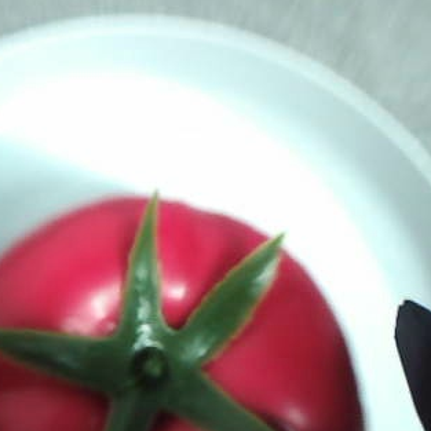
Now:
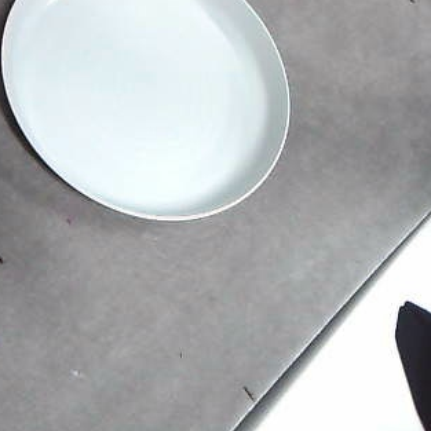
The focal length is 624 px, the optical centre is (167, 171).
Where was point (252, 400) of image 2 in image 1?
out of view
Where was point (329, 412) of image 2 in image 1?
out of view
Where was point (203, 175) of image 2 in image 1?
out of view
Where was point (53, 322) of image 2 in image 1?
out of view
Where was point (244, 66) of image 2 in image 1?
[341, 194]
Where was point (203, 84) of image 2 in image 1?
hidden
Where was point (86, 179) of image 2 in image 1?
out of view
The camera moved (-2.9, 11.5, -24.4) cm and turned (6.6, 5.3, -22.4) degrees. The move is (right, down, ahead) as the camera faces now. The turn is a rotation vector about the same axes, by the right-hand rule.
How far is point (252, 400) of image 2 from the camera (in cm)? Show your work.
Same point in image 1: out of view, so can't triangulate
Estimated depth ≈ 36.1 cm
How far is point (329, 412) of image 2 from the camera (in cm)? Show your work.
Same point in image 1: out of view, so can't triangulate
Estimated depth ≈ 37.6 cm
